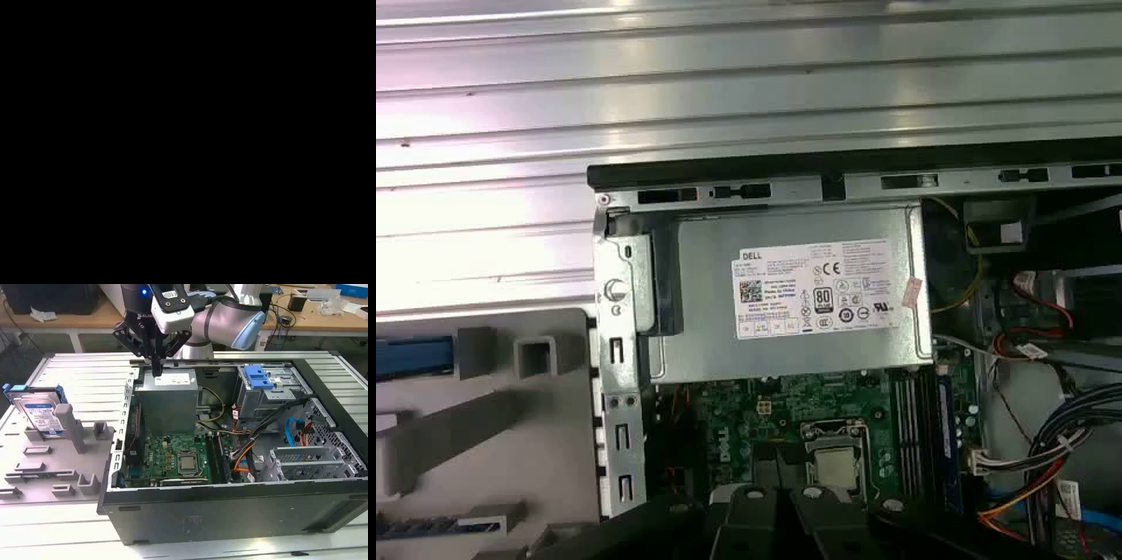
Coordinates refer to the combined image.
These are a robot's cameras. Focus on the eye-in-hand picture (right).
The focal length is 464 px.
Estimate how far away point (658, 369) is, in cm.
21.8
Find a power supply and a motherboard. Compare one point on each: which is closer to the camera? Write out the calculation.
Power supply: at (802, 293), depth ≈ 22.1 cm
Motherboard: at (831, 433), depth ≈ 35.8 cm
Depths: 22.1 < 35.8
Closer to the camera: power supply
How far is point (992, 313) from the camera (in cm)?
35.7
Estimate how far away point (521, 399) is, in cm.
36.4
